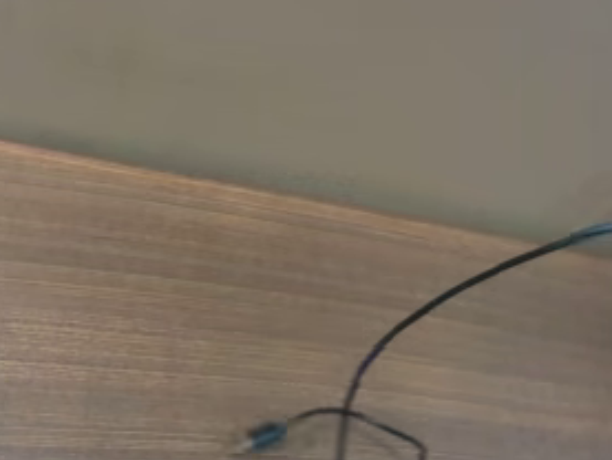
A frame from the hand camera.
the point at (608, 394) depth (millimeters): 576
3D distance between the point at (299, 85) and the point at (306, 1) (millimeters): 66
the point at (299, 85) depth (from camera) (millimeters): 517
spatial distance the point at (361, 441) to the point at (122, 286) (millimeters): 188
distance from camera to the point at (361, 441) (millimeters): 467
